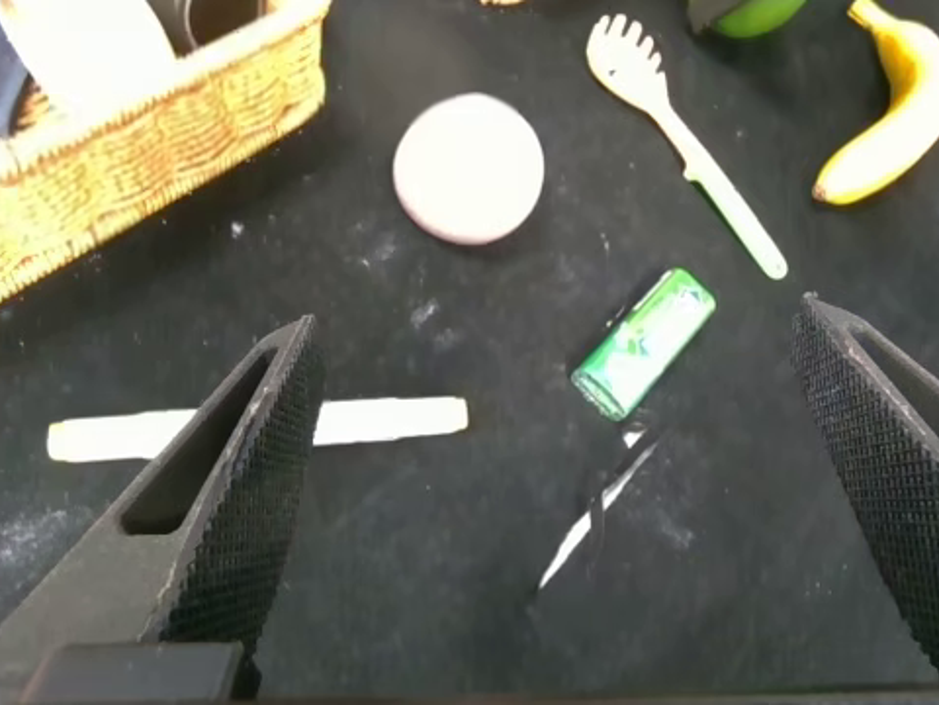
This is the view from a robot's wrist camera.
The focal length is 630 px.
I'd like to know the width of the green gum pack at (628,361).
I'd say 1.2 inches.
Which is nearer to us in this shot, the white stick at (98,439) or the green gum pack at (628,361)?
Pretty sure it's the white stick.
